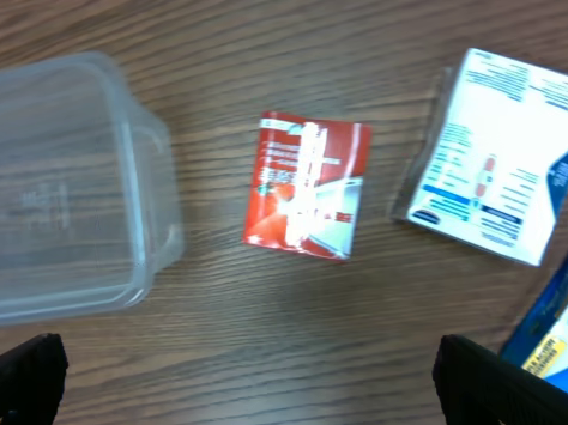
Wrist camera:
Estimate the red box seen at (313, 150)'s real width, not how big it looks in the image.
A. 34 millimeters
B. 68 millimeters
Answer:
B. 68 millimeters
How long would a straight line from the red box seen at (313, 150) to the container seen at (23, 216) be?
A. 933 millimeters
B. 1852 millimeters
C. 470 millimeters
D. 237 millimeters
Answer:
D. 237 millimeters
